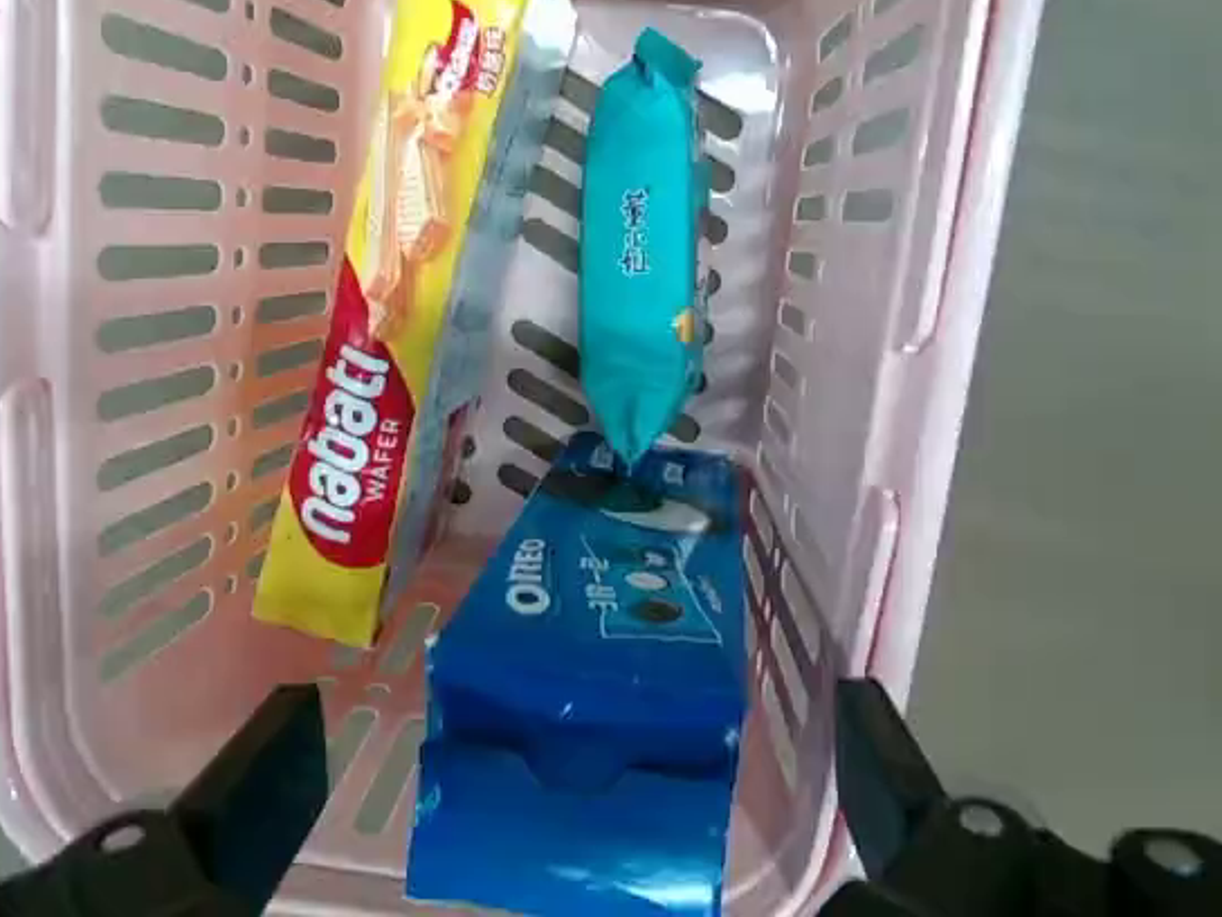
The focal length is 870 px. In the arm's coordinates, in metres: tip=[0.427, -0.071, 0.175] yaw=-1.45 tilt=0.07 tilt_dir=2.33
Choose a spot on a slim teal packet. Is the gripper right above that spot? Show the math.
Slim teal packet: at (648, 277)
Going straight down, the gripper lands at: (586, 686)
Error right in the image ≈ 0.005 m
Error up in the image ≈ 0.068 m
Image right, in the arm's axes = (cos(yaw), sin(yaw)) = (cos(-1.45), sin(-1.45)) = (0.121, -0.993)
Image up, in the arm's axes = (-sin(yaw), cos(yaw)) = (0.993, 0.121)
Move = error right × image right + error up × image up = 0.005 × (0.121, -0.993) + 0.068 × (0.993, 0.121) = (0.068, 0.003) m
New position = tip + move = (0.427, -0.071) + (0.068, 0.003) = (0.495, -0.068) m
Distance to move = √(0.068² + 0.003²) = 0.068 m
Lined up (within 0.02 m)? 0.068 ≥ 0.02, so no
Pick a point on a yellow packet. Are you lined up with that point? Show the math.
Yellow packet: at (394, 392)
Going straight down, the gripper lands at: (586, 686)
Error right in the image ≈ -0.059 m
Error up in the image ≈ 0.040 m
Image right, in the arm's axes = (cos(yaw), sin(yaw)) = (cos(-1.45), sin(-1.45)) = (0.121, -0.993)
Image up, in the arm's axes = (-sin(yaw), cos(yaw)) = (0.993, 0.121)
Move = error right × image right + error up × image up = -0.059 × (0.121, -0.993) + 0.040 × (0.993, 0.121) = (0.033, 0.063) m
New position = tip + move = (0.427, -0.071) + (0.033, 0.063) = (0.460, -0.008) m
Distance to move = √(0.033² + 0.063²) = 0.071 m
Lined up (within 0.02 m)? 0.071 ≥ 0.02, so no
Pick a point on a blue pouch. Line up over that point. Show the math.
Blue pouch: at (587, 740)
Going straight down, the gripper lands at: (586, 686)
Error right in the image ≈ 0.000 m
Error up in the image ≈ -0.009 m
Image right, in the arm's axes = (cos(yaw), sin(yaw)) = (cos(-1.45), sin(-1.45)) = (0.121, -0.993)
Image up, in the arm's axes = (-sin(yaw), cos(yaw)) = (0.993, 0.121)
Move = error right × image right + error up × image up = 0.000 × (0.121, -0.993) + (-0.009) × (0.993, 0.121) = (-0.009, -0.001) m
New position = tip + move = (0.427, -0.071) + (-0.009, -0.001) = (0.418, -0.072) m
Distance to move = √((-0.009)² + (-0.001)²) = 0.009 m
Lined up to begin with (within 0.02 m)? 0.009 < 0.02, so yes
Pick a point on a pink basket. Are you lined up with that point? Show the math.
Pink basket: at (46, 291)
Going straight down, the gripper lands at: (586, 686)
Error right in the image ≈ -0.117 m
Error up in the image ≈ 0.070 m
Image right, in the arm's axes = (cos(yaw), sin(yaw)) = (cos(-1.45), sin(-1.45)) = (0.121, -0.993)
Image up, in the arm's axes = (-sin(yaw), cos(yaw)) = (0.993, 0.121)
Move = error right × image right + error up × image up = -0.117 × (0.121, -0.993) + 0.070 × (0.993, 0.121) = (0.055, 0.125) m
New position = tip + move = (0.427, -0.071) + (0.055, 0.125) = (0.482, 0.054) m
Distance to move = √(0.055² + 0.125²) = 0.137 m
Lined up (within 0.02 m)? 0.137 ≥ 0.02, so no
